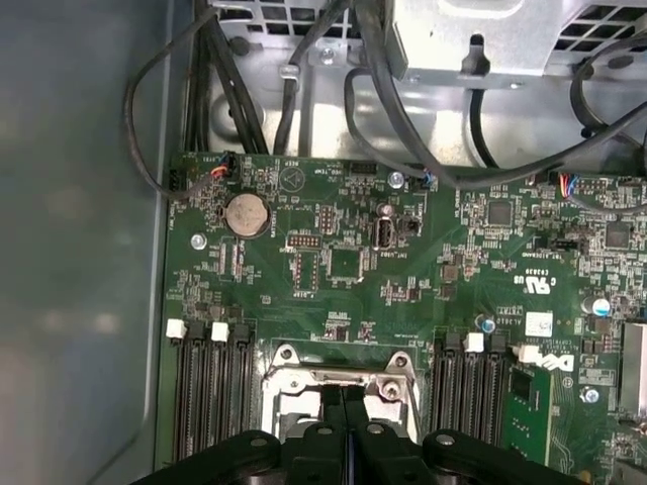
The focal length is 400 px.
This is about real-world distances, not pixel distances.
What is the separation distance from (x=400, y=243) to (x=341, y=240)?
0.029 meters

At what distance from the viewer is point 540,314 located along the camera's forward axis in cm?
19.4

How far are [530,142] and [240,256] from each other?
160mm

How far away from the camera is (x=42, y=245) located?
0.382 feet

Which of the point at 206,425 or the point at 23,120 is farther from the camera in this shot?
the point at 206,425

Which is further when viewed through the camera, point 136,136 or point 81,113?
point 136,136

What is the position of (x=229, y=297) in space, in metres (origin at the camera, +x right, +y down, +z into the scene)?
(-0.045, 0.025, 0.196)

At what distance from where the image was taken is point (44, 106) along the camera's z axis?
0.114 meters

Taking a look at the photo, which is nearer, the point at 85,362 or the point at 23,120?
the point at 23,120

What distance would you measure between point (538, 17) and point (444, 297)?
0.121m

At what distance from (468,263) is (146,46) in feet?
0.576

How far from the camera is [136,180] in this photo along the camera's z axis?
0.559ft

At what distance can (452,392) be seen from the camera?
0.192m

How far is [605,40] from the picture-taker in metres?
0.188

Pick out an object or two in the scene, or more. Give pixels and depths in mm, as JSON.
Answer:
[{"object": "cpu cover", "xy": [293, 382], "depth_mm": 190}]

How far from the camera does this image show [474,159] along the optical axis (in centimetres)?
20.8

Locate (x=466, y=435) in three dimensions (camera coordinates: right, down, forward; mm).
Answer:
(40, 52, 110)

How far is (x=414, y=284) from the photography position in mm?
195
